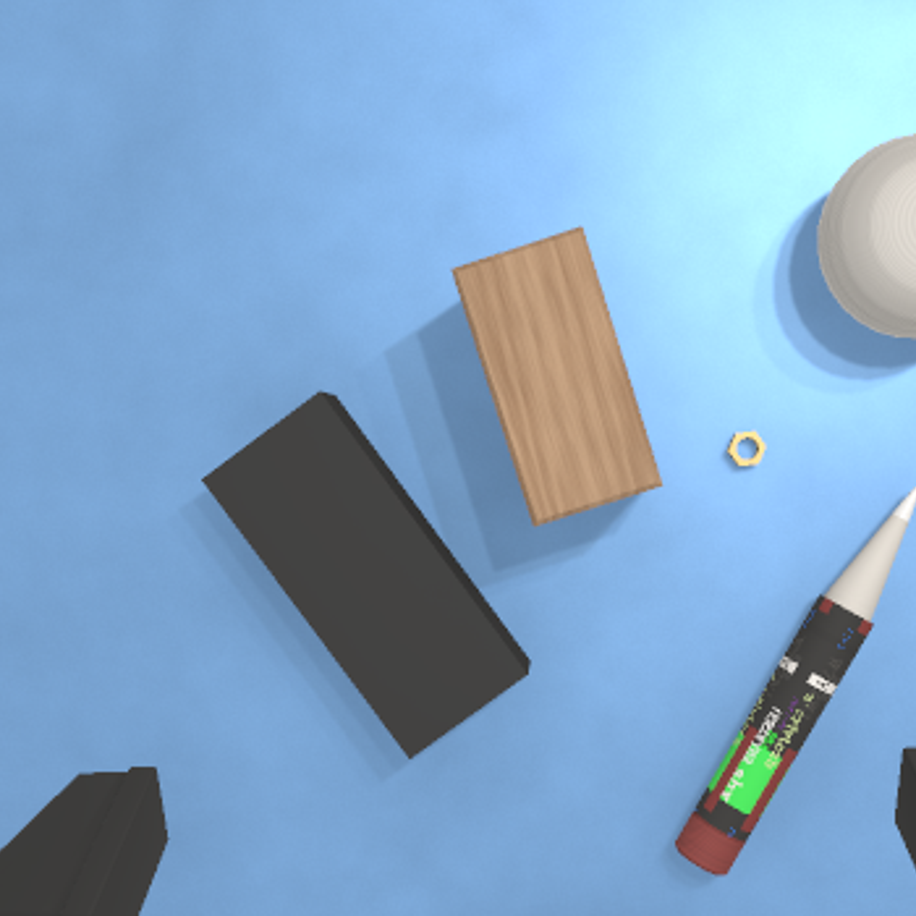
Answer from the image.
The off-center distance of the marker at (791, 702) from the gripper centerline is 7.7 cm right.
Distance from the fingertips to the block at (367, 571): 26.8 cm.
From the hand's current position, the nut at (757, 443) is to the right.
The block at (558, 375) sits 23.7 cm from the gripper's fingertips.
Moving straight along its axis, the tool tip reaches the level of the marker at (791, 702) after 23.6 cm.
